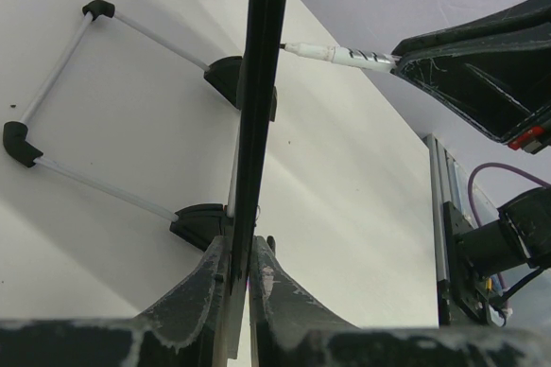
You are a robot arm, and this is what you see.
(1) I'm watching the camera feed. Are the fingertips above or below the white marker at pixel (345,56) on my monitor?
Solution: In the shot, the fingertips are below the white marker at pixel (345,56).
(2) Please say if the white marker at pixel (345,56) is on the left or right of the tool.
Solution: Right, I think.
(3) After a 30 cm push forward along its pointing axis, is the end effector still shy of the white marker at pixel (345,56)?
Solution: nope
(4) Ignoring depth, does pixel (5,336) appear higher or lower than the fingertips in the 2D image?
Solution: Pixel (5,336) is lower in the 2D image.
